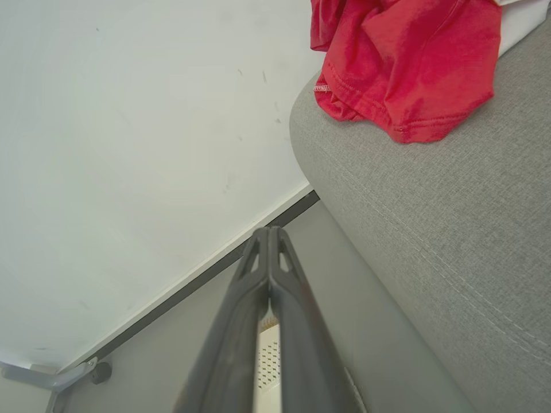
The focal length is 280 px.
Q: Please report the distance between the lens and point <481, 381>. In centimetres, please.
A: 17 cm, roughly.
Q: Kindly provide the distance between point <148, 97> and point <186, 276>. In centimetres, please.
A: Close to 50 cm.
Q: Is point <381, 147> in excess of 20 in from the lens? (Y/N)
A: N
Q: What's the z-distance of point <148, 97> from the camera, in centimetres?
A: Maybe 56 cm.
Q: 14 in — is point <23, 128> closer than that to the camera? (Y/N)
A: N
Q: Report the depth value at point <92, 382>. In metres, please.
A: Estimated at 0.88 m.
